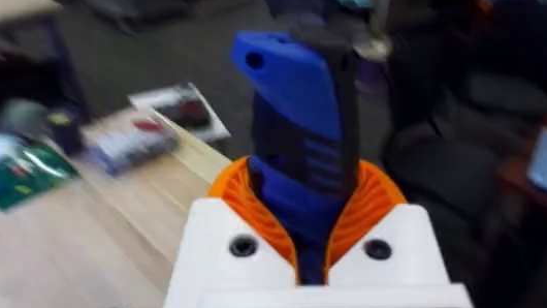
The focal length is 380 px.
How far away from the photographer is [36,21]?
2.070 m

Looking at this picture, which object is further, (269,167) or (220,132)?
(220,132)

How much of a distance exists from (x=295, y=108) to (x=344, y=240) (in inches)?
2.05

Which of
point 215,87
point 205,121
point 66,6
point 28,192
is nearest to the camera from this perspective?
point 28,192

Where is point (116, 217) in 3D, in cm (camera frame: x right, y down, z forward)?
(-32.0, 12.9, 79.9)

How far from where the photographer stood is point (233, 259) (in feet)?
0.387

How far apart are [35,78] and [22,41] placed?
1.581 meters

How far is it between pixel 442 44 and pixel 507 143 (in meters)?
1.026

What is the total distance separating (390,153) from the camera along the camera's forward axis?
1.561 metres

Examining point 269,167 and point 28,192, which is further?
point 28,192

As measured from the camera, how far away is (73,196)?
842 mm

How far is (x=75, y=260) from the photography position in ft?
2.352

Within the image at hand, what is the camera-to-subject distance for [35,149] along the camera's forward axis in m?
0.961

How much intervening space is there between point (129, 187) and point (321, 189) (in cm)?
79.3

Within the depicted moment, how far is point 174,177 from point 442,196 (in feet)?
3.179

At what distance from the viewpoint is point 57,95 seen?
2.248 meters

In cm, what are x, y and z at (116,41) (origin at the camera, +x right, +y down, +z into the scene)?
(-150.3, -107.7, 370.5)

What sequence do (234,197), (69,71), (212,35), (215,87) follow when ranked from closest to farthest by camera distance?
(234,197) < (69,71) < (215,87) < (212,35)

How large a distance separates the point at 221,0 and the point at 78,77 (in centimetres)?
225.9

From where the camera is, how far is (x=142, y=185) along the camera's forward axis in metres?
0.874

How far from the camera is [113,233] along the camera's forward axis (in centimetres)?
76.7

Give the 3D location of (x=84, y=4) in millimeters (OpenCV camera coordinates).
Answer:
(-2100, -1665, 4309)

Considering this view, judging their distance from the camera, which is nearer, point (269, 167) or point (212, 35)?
point (269, 167)
